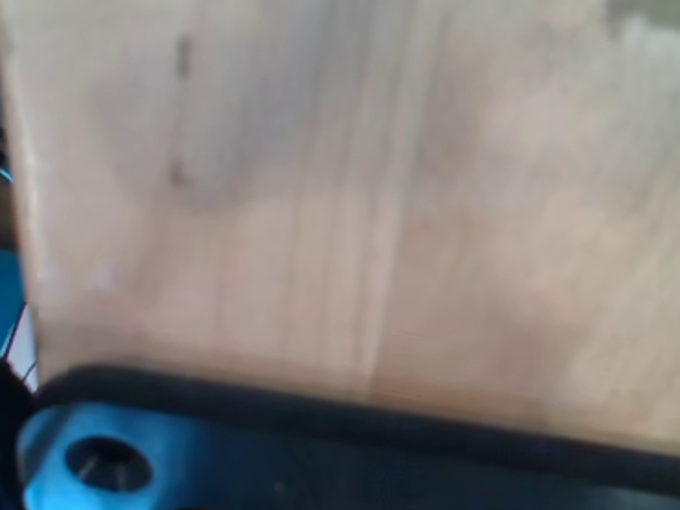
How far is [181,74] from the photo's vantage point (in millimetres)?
115

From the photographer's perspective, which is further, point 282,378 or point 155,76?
point 282,378

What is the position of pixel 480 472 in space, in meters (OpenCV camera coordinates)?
(0.018, 0.027, 0.142)

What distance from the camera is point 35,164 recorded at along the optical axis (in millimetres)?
124

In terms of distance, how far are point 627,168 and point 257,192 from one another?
0.126 feet

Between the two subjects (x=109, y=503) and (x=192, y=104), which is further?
(x=109, y=503)

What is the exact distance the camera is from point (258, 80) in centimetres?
11.4

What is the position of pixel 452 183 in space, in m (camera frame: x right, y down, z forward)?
(0.012, -0.008, 0.120)

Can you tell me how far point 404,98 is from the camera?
11.4 centimetres

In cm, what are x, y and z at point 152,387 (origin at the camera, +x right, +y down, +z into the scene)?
(-2.4, 1.7, 14.3)

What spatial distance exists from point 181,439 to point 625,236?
0.06 m

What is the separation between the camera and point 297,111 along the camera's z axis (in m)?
0.12

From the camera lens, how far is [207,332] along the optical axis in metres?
0.14

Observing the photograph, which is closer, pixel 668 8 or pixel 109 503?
pixel 668 8

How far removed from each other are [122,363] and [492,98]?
0.198 ft

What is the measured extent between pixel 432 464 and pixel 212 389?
0.097ft

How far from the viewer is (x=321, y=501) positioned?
0.15 meters

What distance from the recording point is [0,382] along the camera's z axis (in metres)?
0.16

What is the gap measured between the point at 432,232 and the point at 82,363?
0.05 meters

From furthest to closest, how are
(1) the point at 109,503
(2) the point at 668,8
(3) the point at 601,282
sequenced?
(1) the point at 109,503 > (3) the point at 601,282 > (2) the point at 668,8

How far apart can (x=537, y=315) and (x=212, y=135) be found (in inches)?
1.68

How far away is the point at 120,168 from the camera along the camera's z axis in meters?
0.12

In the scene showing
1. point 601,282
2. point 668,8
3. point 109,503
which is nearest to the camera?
point 668,8
